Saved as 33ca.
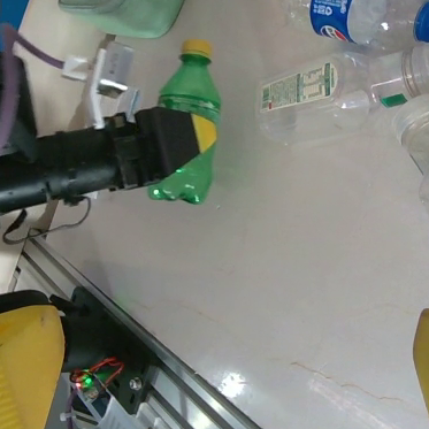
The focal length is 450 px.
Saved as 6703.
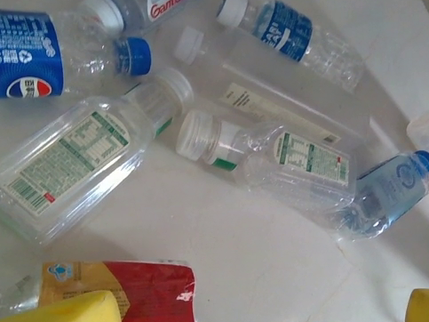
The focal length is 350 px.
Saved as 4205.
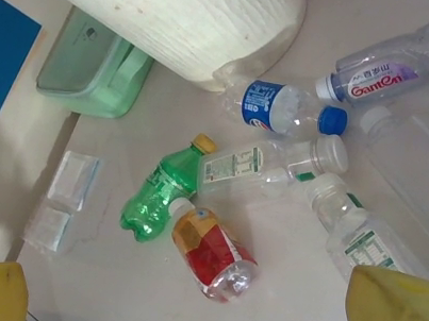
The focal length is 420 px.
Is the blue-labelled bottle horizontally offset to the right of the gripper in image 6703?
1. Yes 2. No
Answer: 1. Yes
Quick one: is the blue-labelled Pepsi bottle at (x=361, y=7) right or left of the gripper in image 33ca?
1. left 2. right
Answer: 2. right
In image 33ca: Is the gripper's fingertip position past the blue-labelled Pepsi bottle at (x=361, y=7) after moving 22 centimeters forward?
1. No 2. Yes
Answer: 1. No
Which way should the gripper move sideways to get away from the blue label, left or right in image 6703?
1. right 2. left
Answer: 1. right
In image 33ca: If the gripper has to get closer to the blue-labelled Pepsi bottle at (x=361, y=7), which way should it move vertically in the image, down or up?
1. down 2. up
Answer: 2. up
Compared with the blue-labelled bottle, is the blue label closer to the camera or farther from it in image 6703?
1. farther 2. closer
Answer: 2. closer
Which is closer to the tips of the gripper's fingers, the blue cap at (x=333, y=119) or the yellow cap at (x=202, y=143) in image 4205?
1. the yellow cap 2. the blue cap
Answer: 2. the blue cap
